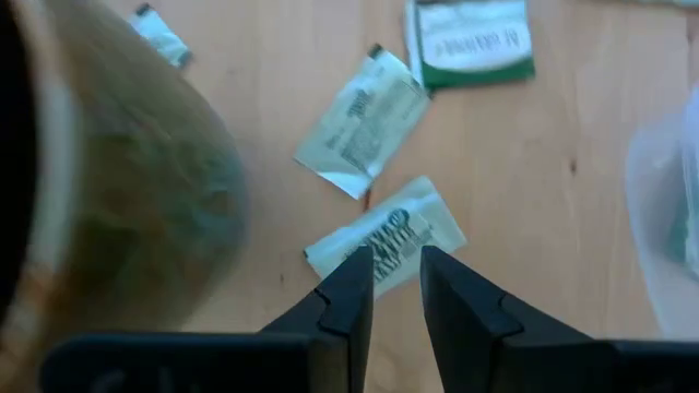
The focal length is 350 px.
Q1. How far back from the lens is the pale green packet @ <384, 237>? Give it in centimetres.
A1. 14.8

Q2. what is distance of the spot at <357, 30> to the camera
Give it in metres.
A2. 0.158

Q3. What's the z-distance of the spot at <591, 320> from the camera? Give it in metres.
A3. 0.144

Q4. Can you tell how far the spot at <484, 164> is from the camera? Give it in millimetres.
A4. 151

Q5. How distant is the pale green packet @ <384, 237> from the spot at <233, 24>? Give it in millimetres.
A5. 118

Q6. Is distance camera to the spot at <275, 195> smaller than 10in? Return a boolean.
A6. true

